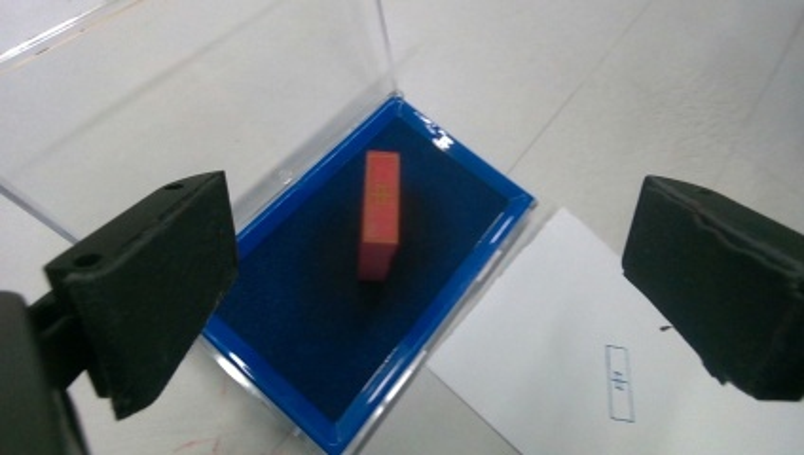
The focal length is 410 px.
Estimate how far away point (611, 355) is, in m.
0.178
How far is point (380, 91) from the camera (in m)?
0.218
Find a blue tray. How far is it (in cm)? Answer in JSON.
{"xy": [285, 313], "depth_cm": 15.3}
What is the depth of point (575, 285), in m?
0.189
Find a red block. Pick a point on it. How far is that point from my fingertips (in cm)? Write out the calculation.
Where the fingertips would meet: pixel (420, 209), depth ≈ 10.8 cm
Red block: pixel (380, 217), depth ≈ 12.9 cm
Forward = object depth − fingertip depth = 12.9 − 10.8 = 2.1 cm
Right of the fingertips ≈ -1.2 cm
Down from the fingertips ≈ 0.1 cm
Straight-line distance = √(forward² + right² + down²) = √(2.1² + (-1.2)² + 0.1²) = 2.4 cm
